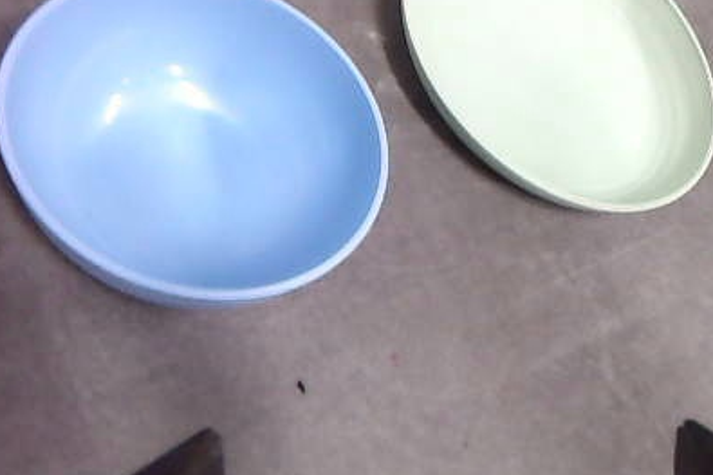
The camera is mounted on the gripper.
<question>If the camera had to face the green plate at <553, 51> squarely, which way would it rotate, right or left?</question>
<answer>right</answer>
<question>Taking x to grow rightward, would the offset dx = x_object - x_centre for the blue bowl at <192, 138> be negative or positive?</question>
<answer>negative</answer>
